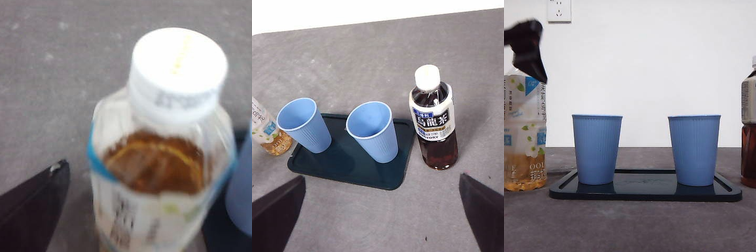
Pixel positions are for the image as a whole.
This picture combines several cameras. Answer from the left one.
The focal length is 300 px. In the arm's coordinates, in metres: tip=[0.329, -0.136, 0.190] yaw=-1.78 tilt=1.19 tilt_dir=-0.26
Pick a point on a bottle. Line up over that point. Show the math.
Bottle: at (162, 160)
Where the gripper would land: (169, 166)
Gap right in the picture ≈ -0.004 m
Gap up in the picture ≈ -0.002 m
Picture right, in the arm's axes = (cos(yaw), sin(yaw)) = (cos(-1.78), sin(-1.78)) = (-0.208, -0.978)
Picture up, in the arm's axes = (-sin(yaw), cos(yaw)) = (0.978, -0.208)
Move = gap right * picture right + gap up * picture up = -0.004 * (-0.208, -0.978) + (-0.002) * (0.978, -0.208) = (-0.001, 0.004) m
New position = tip + move = (0.329, -0.136) + (-0.001, 0.004) = (0.328, -0.132) m
Length of the move = sqrt((-0.001)^2 + 0.004^2) = 0.004 m
Lined up before the move (within 0.02 m)? 0.004 < 0.02, so yes
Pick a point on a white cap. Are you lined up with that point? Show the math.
White cap: at (178, 66)
Where the gripper would land: (169, 166)
Gap right in the picture ≈ -0.002 m
Gap up in the picture ≈ 0.012 m
Picture right, in the arm's axes = (cos(yaw), sin(yaw)) = (cos(-1.78), sin(-1.78)) = (-0.208, -0.978)
Picture up, in the arm's axes = (-sin(yaw), cos(yaw)) = (0.978, -0.208)
Move = gap right * picture right + gap up * picture up = -0.002 * (-0.208, -0.978) + 0.012 * (0.978, -0.208) = (0.012, -0.001) m
New position = tip + move = (0.329, -0.136) + (0.012, -0.001) = (0.341, -0.137) m
Length of the move = sqrt(0.012^2 + (-0.001)^2) = 0.012 m
Lined up (within 0.02 m)? 0.012 < 0.02, so yes
